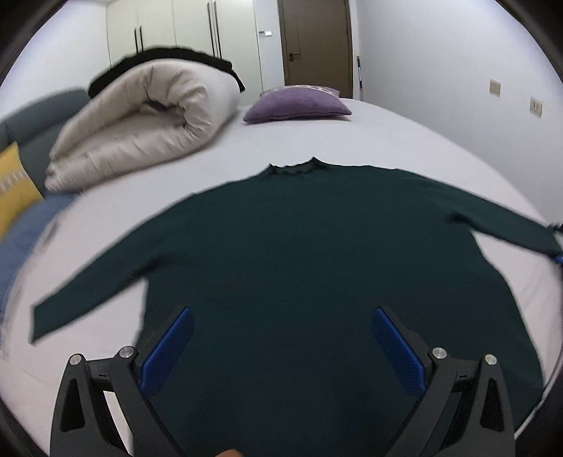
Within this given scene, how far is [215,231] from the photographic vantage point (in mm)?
301

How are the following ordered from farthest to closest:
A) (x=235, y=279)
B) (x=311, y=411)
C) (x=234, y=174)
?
(x=234, y=174) > (x=235, y=279) > (x=311, y=411)

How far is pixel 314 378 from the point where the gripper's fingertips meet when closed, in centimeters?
8.8

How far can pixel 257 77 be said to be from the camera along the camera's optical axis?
177.6cm

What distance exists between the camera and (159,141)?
530mm

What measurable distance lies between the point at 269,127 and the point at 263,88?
5.618 ft

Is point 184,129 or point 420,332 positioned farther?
point 184,129

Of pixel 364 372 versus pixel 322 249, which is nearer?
pixel 364 372

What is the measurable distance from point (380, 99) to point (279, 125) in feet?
6.698

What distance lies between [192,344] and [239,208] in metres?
0.218

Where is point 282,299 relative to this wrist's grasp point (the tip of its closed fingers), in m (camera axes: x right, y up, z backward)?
(0.000, -0.026, -0.082)

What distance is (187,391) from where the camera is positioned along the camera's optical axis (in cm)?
14.3

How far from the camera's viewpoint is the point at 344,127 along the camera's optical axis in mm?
650

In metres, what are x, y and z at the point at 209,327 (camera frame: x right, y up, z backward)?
(-0.073, -0.088, -0.194)

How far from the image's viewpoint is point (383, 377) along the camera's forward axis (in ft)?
0.458

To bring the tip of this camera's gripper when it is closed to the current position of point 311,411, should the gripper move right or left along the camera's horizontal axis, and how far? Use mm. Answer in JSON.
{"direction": "right", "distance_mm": 24}

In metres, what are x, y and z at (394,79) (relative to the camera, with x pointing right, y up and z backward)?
(1.150, 1.641, -1.503)

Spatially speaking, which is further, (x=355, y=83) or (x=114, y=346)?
(x=355, y=83)

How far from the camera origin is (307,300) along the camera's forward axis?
0.208m

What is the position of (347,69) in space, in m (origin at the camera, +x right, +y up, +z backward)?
(0.868, 2.272, -2.100)

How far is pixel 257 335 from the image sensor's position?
185 millimetres

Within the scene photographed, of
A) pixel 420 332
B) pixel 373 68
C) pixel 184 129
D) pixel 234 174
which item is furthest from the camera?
pixel 373 68

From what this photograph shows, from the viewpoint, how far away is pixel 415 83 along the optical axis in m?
1.252

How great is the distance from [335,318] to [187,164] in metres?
0.553

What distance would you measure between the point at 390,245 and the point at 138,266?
0.349 m

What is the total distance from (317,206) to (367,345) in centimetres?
21.2

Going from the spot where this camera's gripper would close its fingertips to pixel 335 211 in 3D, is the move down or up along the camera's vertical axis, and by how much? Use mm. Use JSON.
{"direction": "up", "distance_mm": 77}
